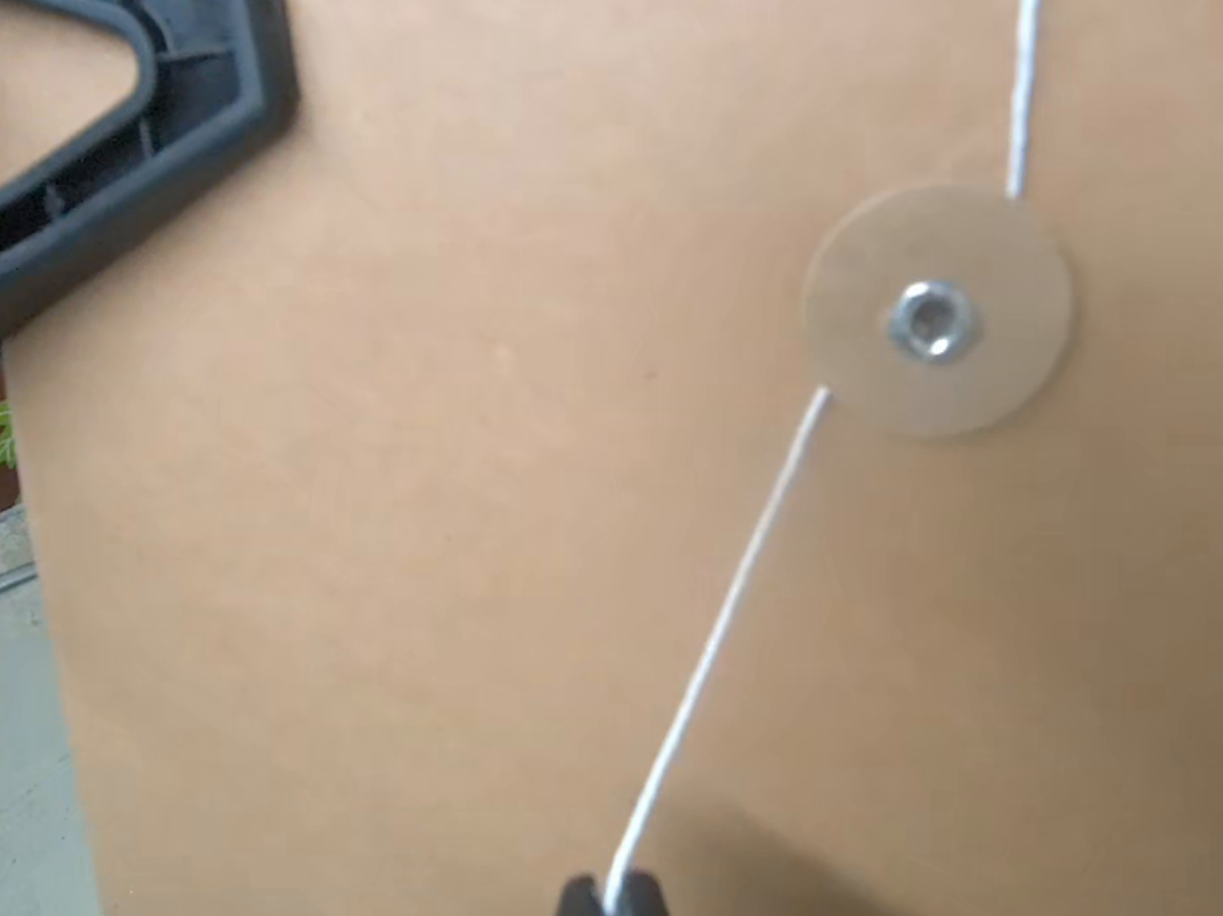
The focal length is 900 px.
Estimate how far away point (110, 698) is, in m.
0.141
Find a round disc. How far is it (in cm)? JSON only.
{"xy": [951, 244], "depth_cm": 8.0}
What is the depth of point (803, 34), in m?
0.080
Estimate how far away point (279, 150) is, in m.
0.101
